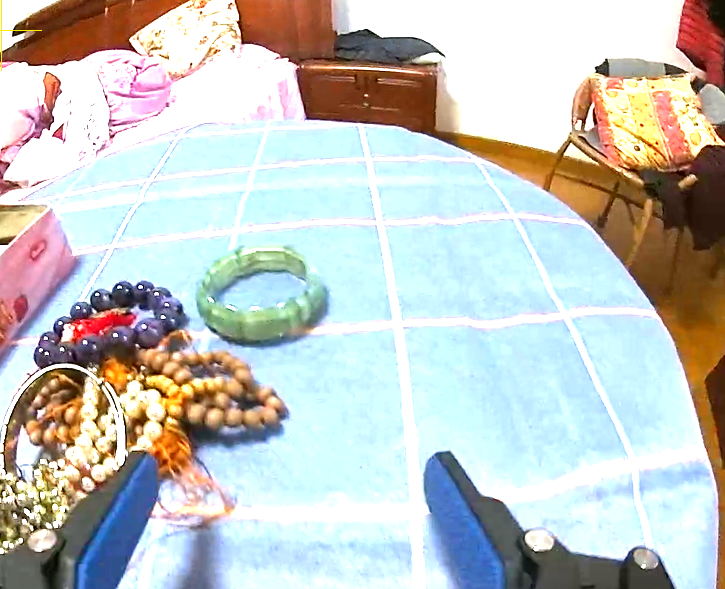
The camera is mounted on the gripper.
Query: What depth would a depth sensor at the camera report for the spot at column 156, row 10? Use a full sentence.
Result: The camera is separated from the spot at column 156, row 10 by 1.386 meters.
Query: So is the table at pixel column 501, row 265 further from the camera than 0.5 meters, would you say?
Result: no
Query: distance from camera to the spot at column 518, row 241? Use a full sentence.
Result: The distance between the lens and the spot at column 518, row 241 is 0.250 meters.
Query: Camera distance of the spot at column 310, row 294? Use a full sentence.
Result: In camera coordinates, the spot at column 310, row 294 has a depth of 0.197 meters.
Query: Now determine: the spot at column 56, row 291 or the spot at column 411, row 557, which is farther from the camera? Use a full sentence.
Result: Comparing how far the spot at column 56, row 291 and the spot at column 411, row 557 are from the camera, the farther is the spot at column 56, row 291.
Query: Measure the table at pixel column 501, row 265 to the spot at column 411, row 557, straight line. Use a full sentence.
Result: The table at pixel column 501, row 265 and the spot at column 411, row 557 sit about 0.168 meters from each other.
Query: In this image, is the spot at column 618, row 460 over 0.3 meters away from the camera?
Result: no
